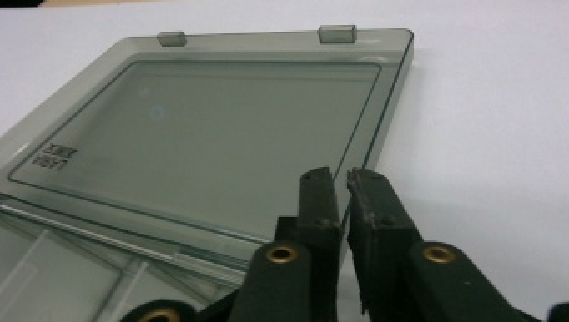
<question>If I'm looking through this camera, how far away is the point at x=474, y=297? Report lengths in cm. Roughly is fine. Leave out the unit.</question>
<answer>5</answer>
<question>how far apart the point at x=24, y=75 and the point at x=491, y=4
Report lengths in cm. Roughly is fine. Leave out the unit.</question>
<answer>36</answer>
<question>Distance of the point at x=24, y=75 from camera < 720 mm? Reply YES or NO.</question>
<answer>YES.</answer>
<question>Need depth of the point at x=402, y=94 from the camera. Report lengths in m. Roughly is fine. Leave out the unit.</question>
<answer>0.18</answer>
